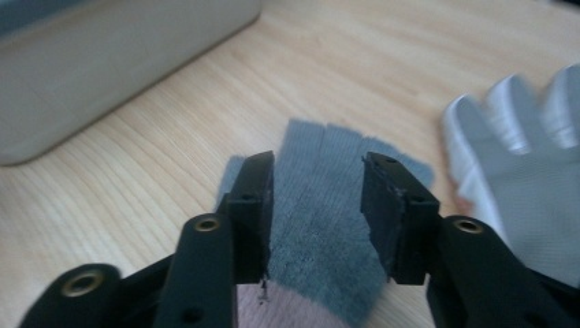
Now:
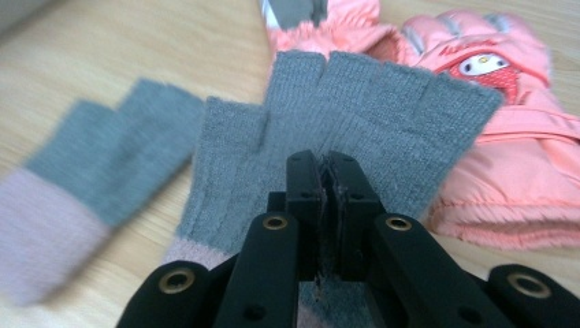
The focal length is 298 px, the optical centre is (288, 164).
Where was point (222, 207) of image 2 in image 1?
out of view
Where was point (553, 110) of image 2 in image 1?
out of view
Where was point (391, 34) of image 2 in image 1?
out of view
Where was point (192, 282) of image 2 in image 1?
on the gripper
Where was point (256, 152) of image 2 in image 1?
moved
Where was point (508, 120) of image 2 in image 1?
out of view
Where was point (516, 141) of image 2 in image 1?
out of view
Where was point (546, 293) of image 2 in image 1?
on the gripper
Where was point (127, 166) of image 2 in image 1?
out of view
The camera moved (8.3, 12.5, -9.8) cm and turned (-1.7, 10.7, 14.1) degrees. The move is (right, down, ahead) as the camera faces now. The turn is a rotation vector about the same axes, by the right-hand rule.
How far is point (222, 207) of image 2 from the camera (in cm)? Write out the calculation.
In image 1: out of view, so can't triangulate
Depth ≈ 11.2 cm
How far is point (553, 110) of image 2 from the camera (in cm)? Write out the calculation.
In image 1: out of view, so can't triangulate
Depth ≈ 15.5 cm
